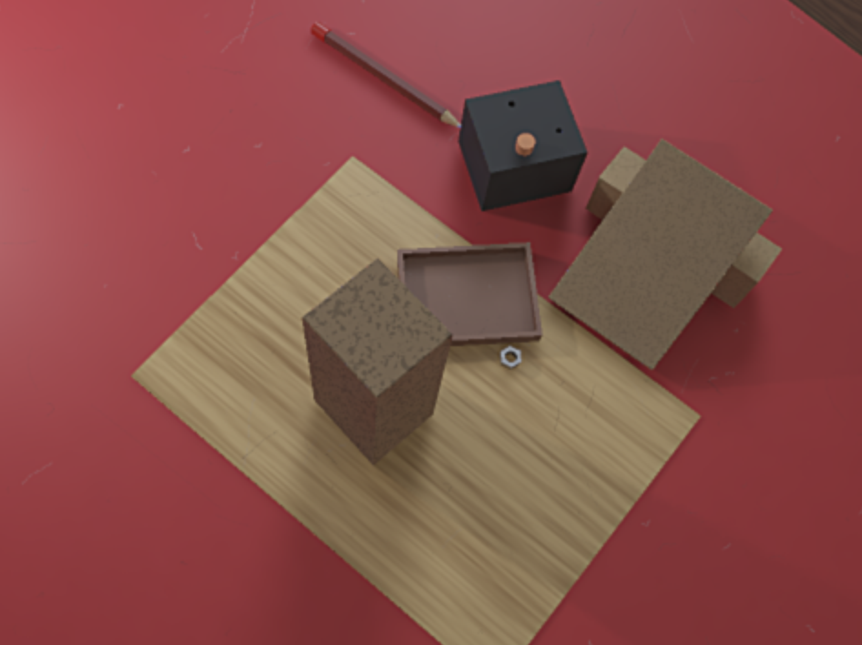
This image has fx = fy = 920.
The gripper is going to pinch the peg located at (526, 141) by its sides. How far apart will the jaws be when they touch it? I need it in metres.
0.012
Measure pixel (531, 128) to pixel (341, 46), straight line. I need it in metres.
0.171
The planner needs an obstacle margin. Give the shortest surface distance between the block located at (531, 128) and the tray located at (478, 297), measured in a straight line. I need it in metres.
0.034
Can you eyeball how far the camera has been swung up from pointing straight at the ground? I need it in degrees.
24
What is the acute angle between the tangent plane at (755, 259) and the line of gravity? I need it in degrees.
90
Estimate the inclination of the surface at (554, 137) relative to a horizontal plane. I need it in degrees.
2
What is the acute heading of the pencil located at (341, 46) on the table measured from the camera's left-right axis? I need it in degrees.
38
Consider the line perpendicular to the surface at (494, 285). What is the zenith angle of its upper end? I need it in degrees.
0
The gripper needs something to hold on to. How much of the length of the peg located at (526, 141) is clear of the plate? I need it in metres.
0.008
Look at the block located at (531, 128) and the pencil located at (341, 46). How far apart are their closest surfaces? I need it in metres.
0.007
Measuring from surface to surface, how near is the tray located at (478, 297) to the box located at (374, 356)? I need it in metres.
0.017
